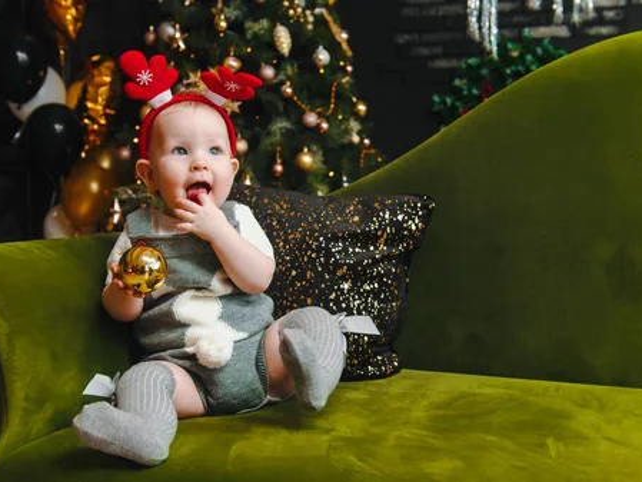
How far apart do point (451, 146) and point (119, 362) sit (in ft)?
2.70

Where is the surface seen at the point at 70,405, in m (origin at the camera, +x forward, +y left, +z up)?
(1.28, 0.42, -0.28)

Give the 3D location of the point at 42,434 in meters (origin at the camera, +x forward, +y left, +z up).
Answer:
(1.23, 0.45, -0.31)

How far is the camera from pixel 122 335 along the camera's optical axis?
1.41 meters

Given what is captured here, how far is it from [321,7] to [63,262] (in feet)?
7.36

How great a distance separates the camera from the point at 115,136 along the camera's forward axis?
137 inches

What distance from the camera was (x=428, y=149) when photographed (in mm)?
1660

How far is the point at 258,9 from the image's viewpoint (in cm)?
321

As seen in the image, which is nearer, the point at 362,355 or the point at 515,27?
the point at 362,355

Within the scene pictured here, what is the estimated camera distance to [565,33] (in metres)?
3.69

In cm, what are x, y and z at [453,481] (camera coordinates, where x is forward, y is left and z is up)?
(98, -18, -32)

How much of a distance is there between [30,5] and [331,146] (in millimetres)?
2102

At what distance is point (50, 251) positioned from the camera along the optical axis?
136cm

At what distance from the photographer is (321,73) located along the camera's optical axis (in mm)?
3279

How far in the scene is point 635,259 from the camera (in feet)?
4.78

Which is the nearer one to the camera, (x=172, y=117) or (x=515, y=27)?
(x=172, y=117)

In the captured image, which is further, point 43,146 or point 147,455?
point 43,146

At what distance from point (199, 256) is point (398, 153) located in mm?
2793

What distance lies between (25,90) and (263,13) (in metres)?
1.18

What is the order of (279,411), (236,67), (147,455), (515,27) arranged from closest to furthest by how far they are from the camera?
(147,455), (279,411), (236,67), (515,27)

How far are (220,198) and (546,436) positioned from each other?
0.70m

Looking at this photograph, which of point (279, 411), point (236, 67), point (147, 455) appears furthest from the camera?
point (236, 67)

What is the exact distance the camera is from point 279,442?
1111mm
